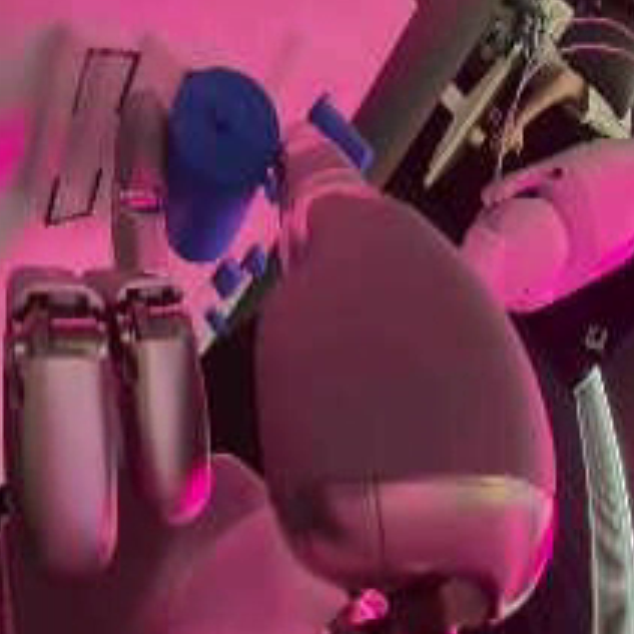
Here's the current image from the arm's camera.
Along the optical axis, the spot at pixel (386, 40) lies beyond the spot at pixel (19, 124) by 7 inches.
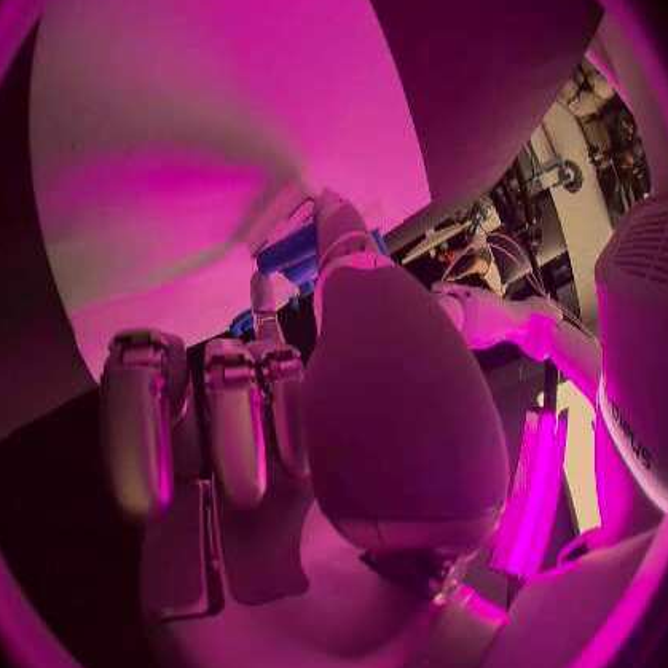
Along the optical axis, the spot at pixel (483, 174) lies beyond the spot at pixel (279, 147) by 8 inches.
